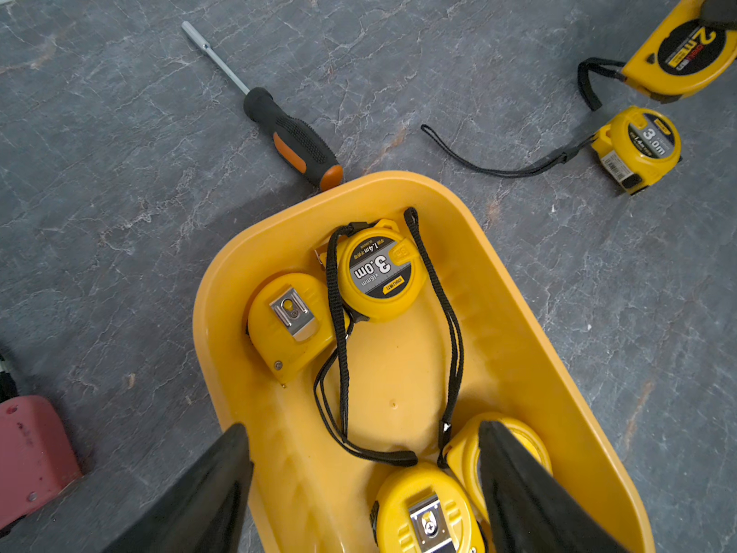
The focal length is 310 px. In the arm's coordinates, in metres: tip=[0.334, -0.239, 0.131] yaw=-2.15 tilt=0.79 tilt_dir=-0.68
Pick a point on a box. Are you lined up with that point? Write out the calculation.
Box: pixel (394, 387)
Where the gripper would land if it went straight down: (346, 408)
Error right in the image ~ 0.033 m
Error up in the image ~ 0.012 m
Image right, in the arm's axes = (cos(yaw), sin(yaw)) = (cos(-2.15), sin(-2.15)) = (-0.547, -0.837)
Image up, in the arm's axes = (-sin(yaw), cos(yaw)) = (0.837, -0.547)
Move = error right * image right + error up * image up = 0.033 * (-0.547, -0.837) + 0.012 * (0.837, -0.547) = (-0.008, -0.034) m
New position = tip + move = (0.334, -0.239) + (-0.008, -0.034) = (0.326, -0.273) m
Distance to move = sqrt((-0.008)**2 + (-0.034)**2) = 0.035 m
Lined up (within 0.02 m)? 0.035 >= 0.02, so no
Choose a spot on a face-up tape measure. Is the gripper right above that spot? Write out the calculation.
Face-up tape measure: pixel (381, 272)
Where the gripper would land if it went straight down: (346, 408)
Error right in the image ~ 0.021 m
Error up in the image ~ 0.078 m
Image right, in the arm's axes = (cos(yaw), sin(yaw)) = (cos(-2.15), sin(-2.15)) = (-0.547, -0.837)
Image up, in the arm's axes = (-sin(yaw), cos(yaw)) = (0.837, -0.547)
Move = error right * image right + error up * image up = 0.021 * (-0.547, -0.837) + 0.078 * (0.837, -0.547) = (0.054, -0.060) m
New position = tip + move = (0.334, -0.239) + (0.054, -0.060) = (0.388, -0.299) m
Distance to move = sqrt(0.054**2 + (-0.060)**2) = 0.081 m
Lined up (within 0.02 m)? 0.081 >= 0.02, so no
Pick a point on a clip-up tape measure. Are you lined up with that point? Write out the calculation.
Clip-up tape measure: pixel (287, 320)
Where the gripper would land if it went straight down: (346, 408)
Error right in the image ~ -0.037 m
Error up in the image ~ 0.050 m
Image right, in the arm's axes = (cos(yaw), sin(yaw)) = (cos(-2.15), sin(-2.15)) = (-0.547, -0.837)
Image up, in the arm's axes = (-sin(yaw), cos(yaw)) = (0.837, -0.547)
Move = error right * image right + error up * image up = -0.037 * (-0.547, -0.837) + 0.050 * (0.837, -0.547) = (0.062, 0.004) m
New position = tip + move = (0.334, -0.239) + (0.062, 0.004) = (0.396, -0.235) m
Distance to move = sqrt(0.062**2 + 0.004**2) = 0.062 m
Lined up (within 0.02 m)? 0.062 >= 0.02, so no
